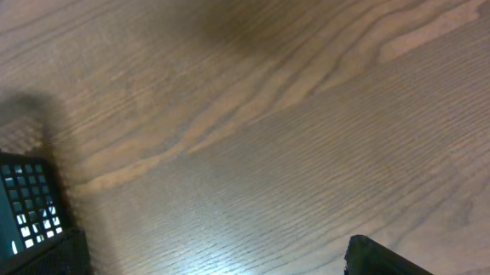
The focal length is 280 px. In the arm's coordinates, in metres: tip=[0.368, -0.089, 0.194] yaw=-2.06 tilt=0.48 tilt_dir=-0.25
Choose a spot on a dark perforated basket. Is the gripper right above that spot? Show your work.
Dark perforated basket: pixel (6, 197)
Spot straight below the gripper: (239, 192)
Error right in the picture ≈ -0.201 m
Error up in the picture ≈ -0.001 m
Picture right, in the arm's axes = (cos(yaw), sin(yaw)) = (cos(-2.06), sin(-2.06)) = (-0.470, -0.883)
Picture up, in the arm's axes = (-sin(yaw), cos(yaw)) = (0.883, -0.470)
Move = error right * picture right + error up * picture up = -0.201 * (-0.470, -0.883) + (-0.001) * (0.883, -0.470) = (0.094, 0.178) m
Goal = tip + move = (0.368, -0.089) + (0.094, 0.178) = (0.462, 0.089) m
Distance to move = sqrt(0.094^2 + 0.178^2) = 0.201 m
Lined up (within 0.02 m)? 0.201 >= 0.02, so no
